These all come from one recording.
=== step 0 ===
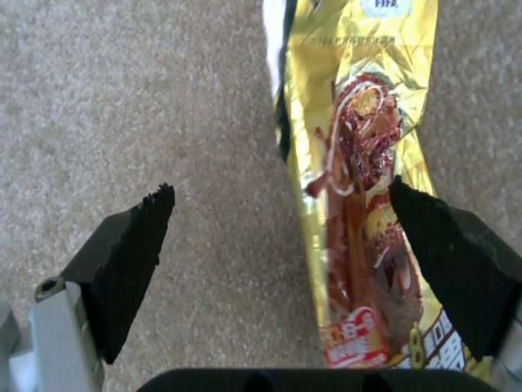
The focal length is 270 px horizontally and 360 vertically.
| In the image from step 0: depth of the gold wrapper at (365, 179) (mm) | 128 |
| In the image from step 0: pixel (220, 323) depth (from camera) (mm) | 157 |
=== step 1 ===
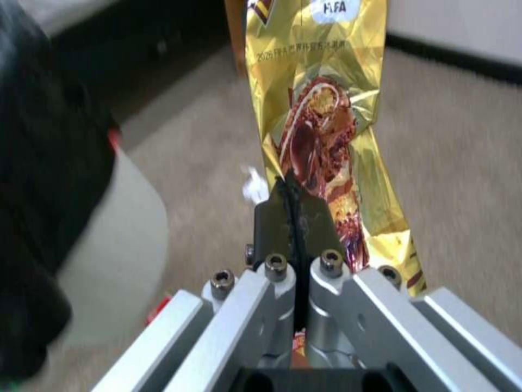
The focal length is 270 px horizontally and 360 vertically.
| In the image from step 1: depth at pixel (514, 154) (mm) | 674 |
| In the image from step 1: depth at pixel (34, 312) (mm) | 212 |
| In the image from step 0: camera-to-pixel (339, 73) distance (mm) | 125 |
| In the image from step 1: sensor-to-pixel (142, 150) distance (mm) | 960 |
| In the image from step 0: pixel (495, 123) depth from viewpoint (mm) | 125 |
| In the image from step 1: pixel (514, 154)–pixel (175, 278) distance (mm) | 890 |
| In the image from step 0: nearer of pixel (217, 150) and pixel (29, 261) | pixel (217, 150) |
